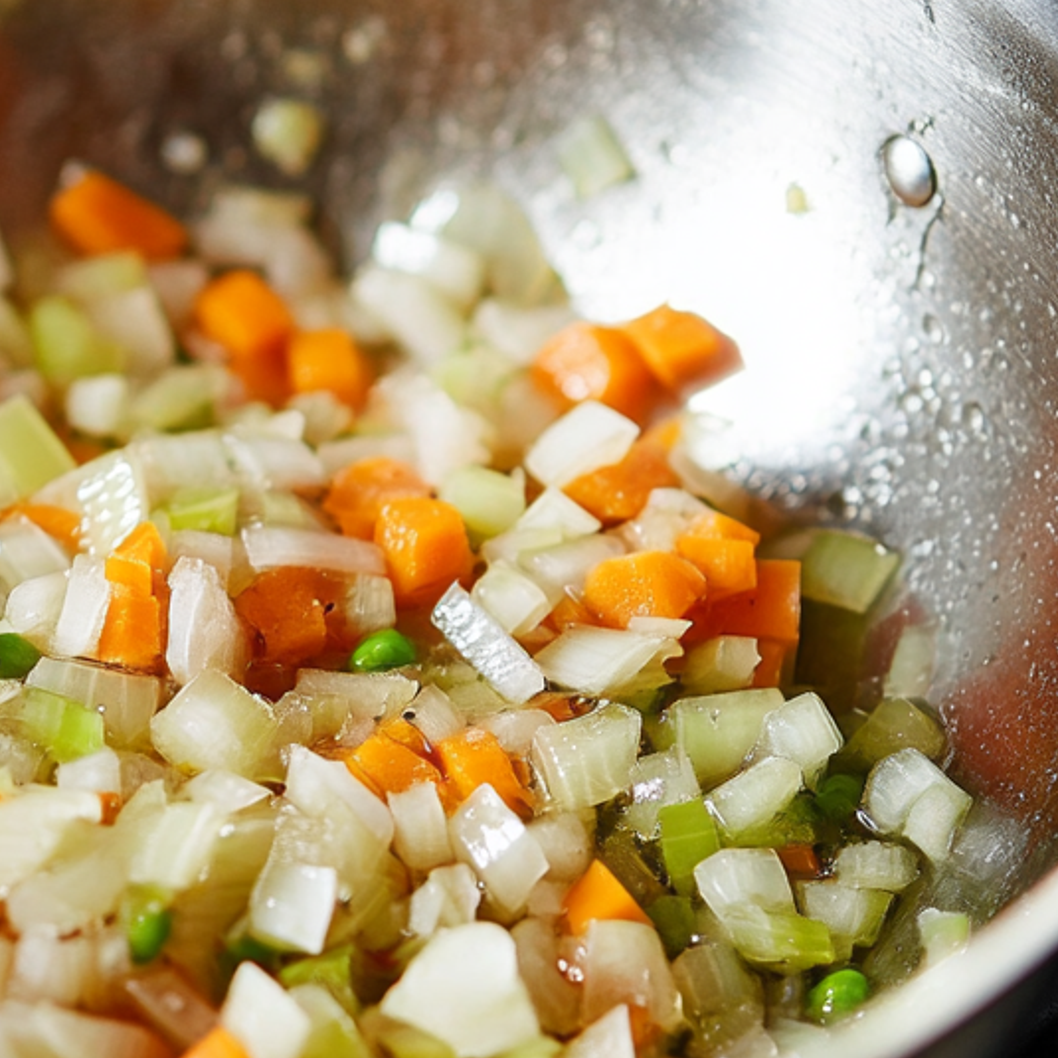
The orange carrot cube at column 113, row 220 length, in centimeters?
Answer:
1.6 cm
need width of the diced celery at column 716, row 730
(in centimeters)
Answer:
0.9 cm
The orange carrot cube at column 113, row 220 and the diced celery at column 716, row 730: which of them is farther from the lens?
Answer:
The orange carrot cube
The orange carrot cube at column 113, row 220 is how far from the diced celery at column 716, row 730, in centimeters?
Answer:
9.8 cm
